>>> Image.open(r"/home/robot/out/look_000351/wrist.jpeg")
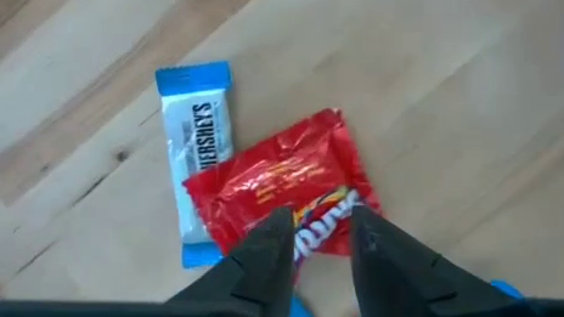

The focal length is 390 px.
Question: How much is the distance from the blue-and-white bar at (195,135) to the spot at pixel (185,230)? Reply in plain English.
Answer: Best guess: 1.8 inches.

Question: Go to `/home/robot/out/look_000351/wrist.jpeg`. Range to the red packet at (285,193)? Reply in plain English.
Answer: It's roughly 7.2 inches from the lens.

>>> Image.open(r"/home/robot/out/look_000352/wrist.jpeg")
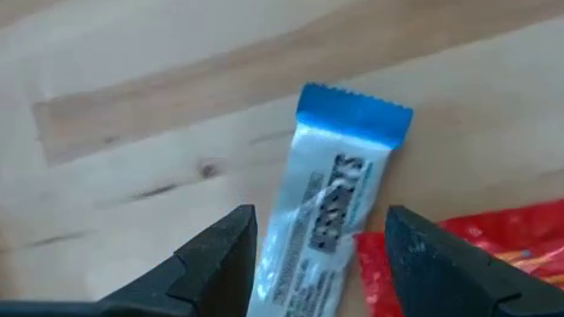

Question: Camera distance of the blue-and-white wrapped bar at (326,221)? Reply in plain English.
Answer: Around 4.8 inches.

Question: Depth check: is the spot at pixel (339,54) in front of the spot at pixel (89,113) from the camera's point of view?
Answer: yes

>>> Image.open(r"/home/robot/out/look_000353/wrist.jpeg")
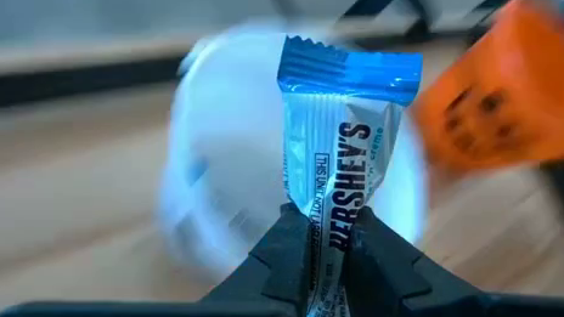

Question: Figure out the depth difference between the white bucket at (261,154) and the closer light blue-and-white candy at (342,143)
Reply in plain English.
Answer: It's 8.3 inches deeper.

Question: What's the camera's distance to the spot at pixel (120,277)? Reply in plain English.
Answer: The depth is 9.6 inches.

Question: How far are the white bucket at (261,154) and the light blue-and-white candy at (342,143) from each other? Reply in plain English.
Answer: They're about 8.4 inches apart.

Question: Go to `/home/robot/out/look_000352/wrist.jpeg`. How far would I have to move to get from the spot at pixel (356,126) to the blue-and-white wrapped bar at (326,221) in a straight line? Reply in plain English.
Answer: Just about 1.2 inches.

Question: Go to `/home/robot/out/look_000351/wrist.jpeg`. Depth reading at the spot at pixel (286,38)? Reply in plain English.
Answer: I'd estimate 7.5 inches.

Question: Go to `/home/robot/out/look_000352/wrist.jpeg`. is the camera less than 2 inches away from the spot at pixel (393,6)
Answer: no

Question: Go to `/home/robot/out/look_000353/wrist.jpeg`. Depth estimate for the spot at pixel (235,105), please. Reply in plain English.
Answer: Its depth is about 10.6 inches.

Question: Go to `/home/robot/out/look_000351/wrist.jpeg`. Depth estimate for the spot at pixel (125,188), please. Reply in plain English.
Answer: I'd estimate 8.0 inches.

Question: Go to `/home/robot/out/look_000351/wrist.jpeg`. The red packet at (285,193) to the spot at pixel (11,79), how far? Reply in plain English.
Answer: The distance is about 5.9 inches.

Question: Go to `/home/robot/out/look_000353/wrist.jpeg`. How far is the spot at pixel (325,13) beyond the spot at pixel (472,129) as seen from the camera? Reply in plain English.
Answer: My estimate is 57.3 inches.

